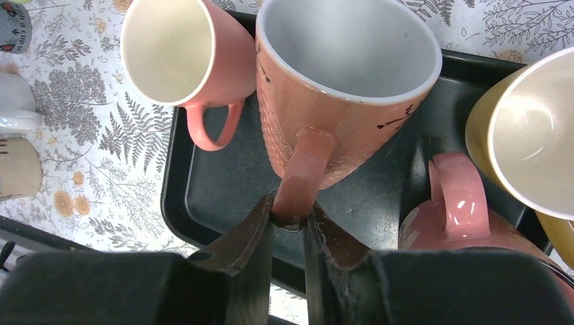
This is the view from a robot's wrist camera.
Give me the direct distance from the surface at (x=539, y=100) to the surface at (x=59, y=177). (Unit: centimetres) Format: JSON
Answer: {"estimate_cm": 55.7}
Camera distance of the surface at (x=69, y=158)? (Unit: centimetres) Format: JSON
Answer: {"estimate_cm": 40.5}
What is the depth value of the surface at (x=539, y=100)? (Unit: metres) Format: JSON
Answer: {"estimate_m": 0.207}
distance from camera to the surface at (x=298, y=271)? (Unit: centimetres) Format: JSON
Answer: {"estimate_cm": 30.1}
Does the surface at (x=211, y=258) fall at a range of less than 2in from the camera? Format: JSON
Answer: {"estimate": false}
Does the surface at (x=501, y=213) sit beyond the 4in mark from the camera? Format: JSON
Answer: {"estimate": true}
